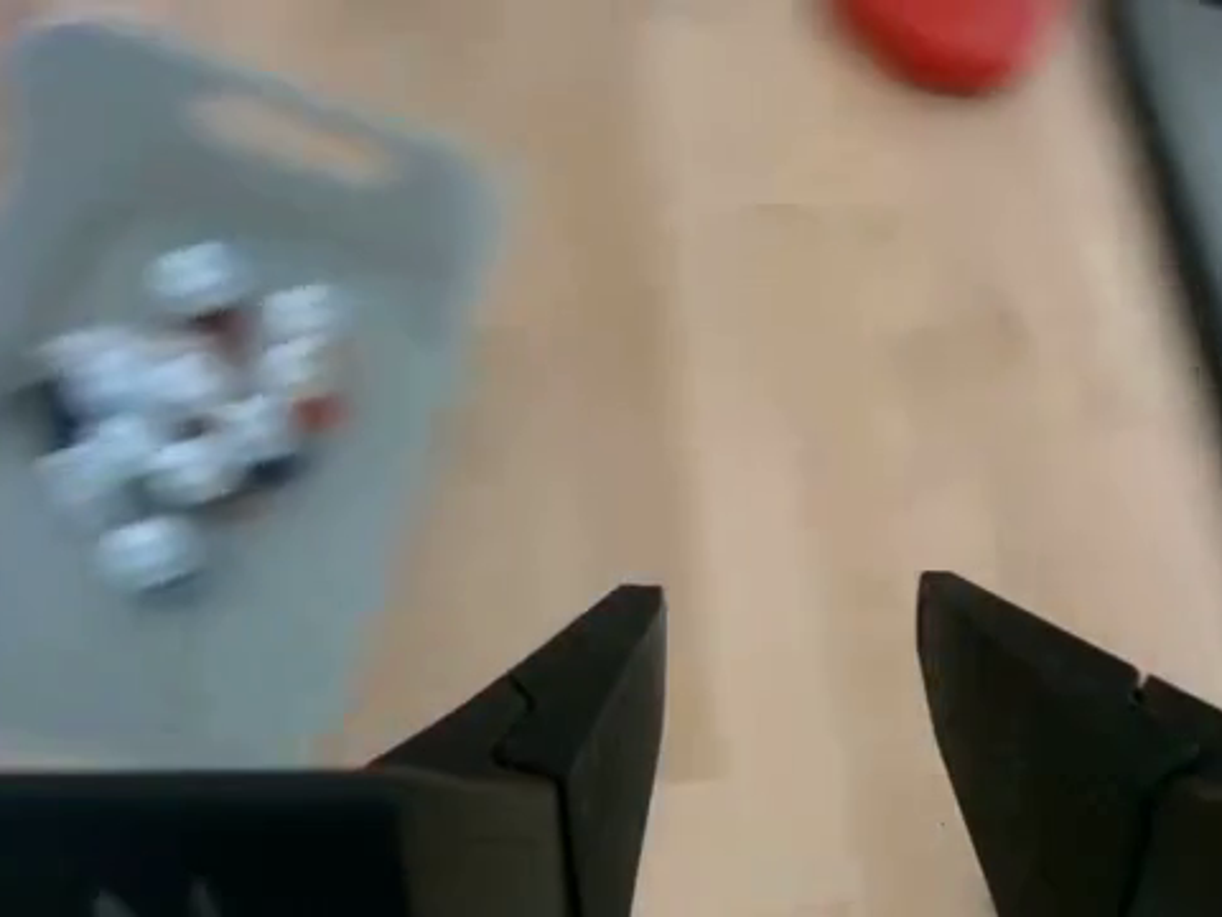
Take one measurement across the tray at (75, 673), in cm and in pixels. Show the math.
Real size ~ 21.0 cm
Edge pixels: (47, 757), (274, 81)
Apparent size = sqrt((274 - 47)**2 + (757 - 81)**2) = 713 px
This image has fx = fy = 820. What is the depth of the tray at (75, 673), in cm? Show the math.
Depth = focal length * real size / apparent size = 820 * 21.0 / 713 = 24.2 cm
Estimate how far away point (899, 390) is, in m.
0.38
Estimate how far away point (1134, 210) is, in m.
0.46
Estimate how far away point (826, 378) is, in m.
0.36
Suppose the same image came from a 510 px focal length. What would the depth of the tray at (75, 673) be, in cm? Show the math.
Depth = focal length * real size / apparent size = 510 * 21.0 / 713 = 15.0 cm
